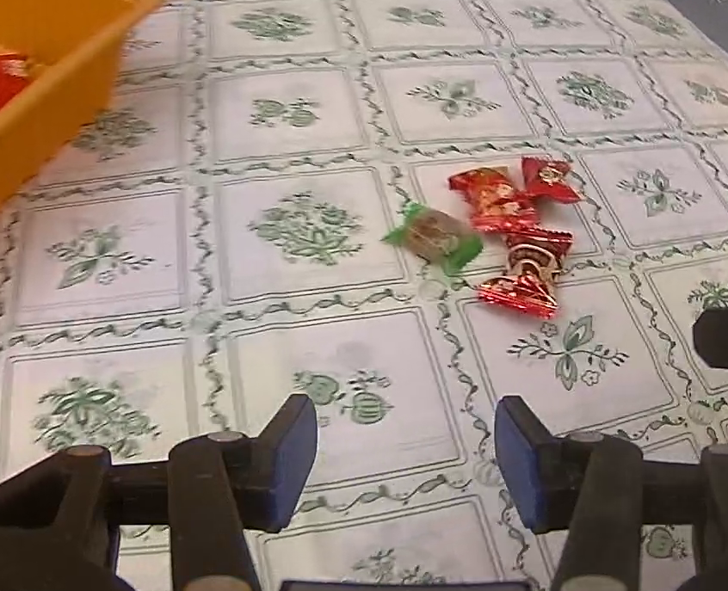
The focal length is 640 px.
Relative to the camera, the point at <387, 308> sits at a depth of 280 millimetres.
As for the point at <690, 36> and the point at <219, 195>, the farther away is the point at <690, 36>.
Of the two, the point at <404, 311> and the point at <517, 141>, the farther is the point at <517, 141>.
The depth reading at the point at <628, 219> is 321 millimetres.
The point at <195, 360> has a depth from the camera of 260 millimetres.
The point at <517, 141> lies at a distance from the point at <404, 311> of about 137 millimetres.
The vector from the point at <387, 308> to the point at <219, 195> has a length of 104 millimetres.
